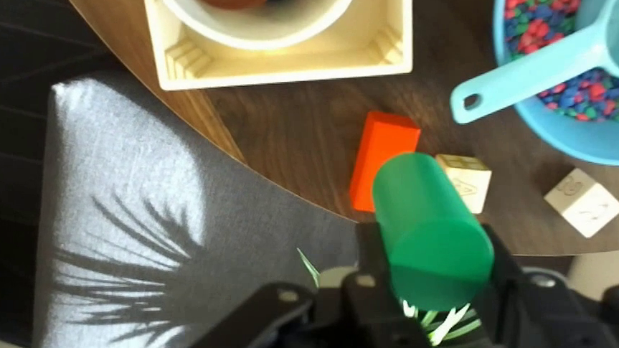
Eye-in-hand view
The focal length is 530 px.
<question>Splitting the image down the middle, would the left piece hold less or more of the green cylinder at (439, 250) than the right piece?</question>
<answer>less</answer>
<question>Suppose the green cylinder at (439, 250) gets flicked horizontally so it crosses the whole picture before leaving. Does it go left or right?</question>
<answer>left</answer>
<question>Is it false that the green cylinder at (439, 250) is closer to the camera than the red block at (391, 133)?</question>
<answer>no</answer>
